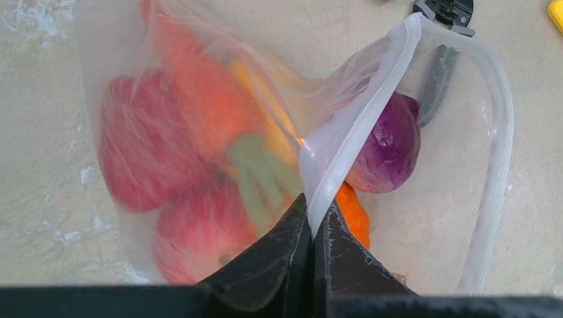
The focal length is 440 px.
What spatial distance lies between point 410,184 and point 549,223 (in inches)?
5.22

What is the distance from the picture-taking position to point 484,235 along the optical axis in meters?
0.358

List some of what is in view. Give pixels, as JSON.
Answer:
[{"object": "zipper", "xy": [367, 103]}, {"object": "clear zip-top bag", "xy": [160, 88]}]

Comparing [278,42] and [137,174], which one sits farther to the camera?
[278,42]

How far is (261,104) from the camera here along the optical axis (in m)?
0.252

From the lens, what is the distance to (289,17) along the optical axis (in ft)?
1.106

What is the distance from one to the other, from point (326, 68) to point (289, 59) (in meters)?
0.030

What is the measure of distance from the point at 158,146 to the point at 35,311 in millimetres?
254

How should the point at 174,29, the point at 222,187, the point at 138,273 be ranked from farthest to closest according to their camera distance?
the point at 138,273, the point at 174,29, the point at 222,187

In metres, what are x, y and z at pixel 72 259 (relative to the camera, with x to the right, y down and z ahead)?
(-0.155, 0.075, 0.354)

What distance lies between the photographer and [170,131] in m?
0.278

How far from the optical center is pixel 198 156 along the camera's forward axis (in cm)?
27.2

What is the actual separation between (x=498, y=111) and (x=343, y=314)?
14.32 inches

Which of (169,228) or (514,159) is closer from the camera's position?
(169,228)

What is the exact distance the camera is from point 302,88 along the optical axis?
0.329 meters

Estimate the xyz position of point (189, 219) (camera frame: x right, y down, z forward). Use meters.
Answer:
(-0.054, 0.036, 0.272)

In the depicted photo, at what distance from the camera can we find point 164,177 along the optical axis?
11.11 inches

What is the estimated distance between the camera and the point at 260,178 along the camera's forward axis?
0.241 meters
